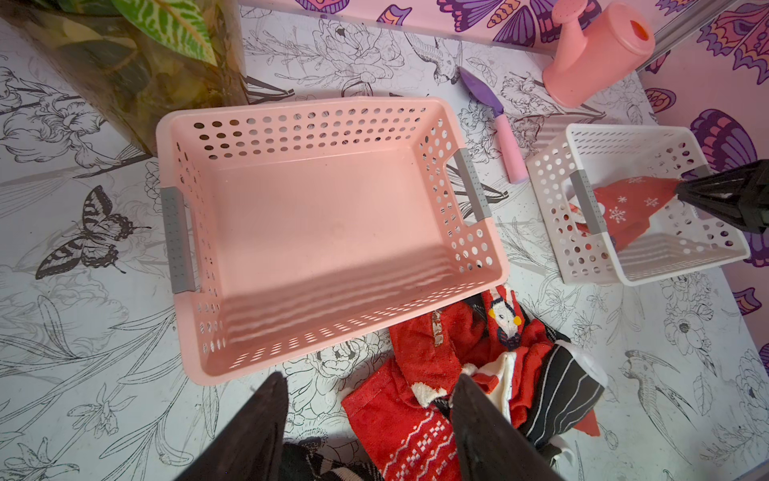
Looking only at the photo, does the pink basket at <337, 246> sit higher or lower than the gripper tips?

Higher

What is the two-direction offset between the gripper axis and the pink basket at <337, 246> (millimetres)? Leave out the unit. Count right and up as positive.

-40, -65

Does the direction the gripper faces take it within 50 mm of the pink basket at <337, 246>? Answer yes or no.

No

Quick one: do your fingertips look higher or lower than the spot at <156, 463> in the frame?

Higher

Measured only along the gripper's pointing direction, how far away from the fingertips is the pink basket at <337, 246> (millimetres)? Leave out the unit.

215

